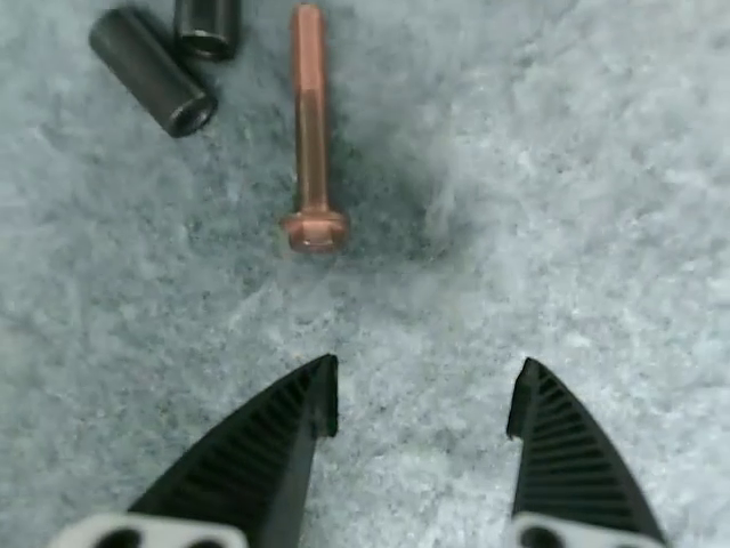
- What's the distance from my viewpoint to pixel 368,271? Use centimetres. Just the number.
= 15.9
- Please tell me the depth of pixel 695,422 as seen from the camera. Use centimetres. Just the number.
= 16.6
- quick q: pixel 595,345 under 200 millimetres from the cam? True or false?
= True
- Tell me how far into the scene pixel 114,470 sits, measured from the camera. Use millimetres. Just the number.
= 151
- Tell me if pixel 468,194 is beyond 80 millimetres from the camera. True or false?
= True
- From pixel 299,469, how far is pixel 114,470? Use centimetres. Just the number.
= 8.3
